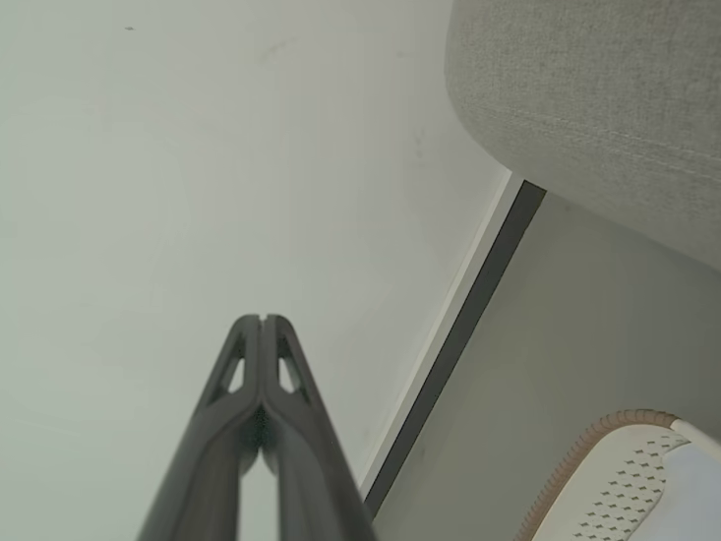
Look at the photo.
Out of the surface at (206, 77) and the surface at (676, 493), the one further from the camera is the surface at (206, 77).
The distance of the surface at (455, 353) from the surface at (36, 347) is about 66.6 cm.
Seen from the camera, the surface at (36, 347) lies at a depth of 63.5 cm.
